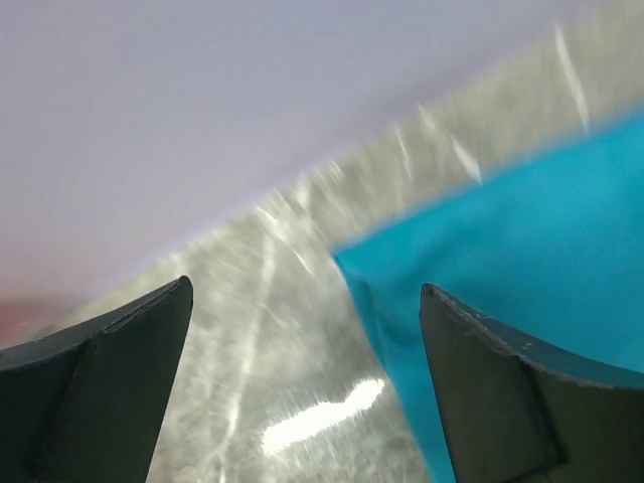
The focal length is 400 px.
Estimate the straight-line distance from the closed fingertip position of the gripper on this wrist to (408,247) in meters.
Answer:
0.099

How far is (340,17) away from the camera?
0.563ft

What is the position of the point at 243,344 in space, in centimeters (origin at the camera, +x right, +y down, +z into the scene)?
(-4.8, 6.3, 24.5)

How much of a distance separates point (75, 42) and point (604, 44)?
26.8 cm

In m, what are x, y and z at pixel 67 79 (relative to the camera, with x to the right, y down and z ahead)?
(-0.094, -0.061, 0.146)

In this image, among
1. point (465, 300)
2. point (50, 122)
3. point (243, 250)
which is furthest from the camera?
point (243, 250)

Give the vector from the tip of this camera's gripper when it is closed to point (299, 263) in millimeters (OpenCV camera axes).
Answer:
(-7, -6, 98)

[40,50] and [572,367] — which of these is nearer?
[572,367]

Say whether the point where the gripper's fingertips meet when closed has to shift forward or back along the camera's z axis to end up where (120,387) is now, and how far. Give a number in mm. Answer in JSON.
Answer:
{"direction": "back", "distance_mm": 52}

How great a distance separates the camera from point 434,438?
20.2 centimetres

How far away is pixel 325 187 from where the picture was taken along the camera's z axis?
0.254 m

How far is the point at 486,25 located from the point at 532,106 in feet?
0.175

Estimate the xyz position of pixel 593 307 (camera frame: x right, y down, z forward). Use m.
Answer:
(0.136, 0.032, 0.194)

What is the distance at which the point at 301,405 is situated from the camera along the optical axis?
22.6 cm

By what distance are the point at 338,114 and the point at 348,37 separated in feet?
0.166

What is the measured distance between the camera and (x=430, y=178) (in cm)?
23.6

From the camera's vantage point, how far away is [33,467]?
0.072 meters

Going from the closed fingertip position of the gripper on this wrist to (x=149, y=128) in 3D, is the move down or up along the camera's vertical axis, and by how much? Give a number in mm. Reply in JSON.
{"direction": "up", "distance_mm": 71}

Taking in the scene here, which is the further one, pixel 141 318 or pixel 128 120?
pixel 128 120

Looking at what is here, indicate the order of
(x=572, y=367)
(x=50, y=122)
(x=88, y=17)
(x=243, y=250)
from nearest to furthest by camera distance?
(x=572, y=367) < (x=88, y=17) < (x=50, y=122) < (x=243, y=250)

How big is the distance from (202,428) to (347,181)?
0.177 m

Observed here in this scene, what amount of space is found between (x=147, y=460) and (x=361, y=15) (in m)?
0.189

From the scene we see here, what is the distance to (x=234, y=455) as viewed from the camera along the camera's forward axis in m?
0.230

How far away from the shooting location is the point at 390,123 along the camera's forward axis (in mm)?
252

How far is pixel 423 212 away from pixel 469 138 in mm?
53

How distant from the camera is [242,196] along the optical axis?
0.862ft

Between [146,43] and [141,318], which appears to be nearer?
[141,318]
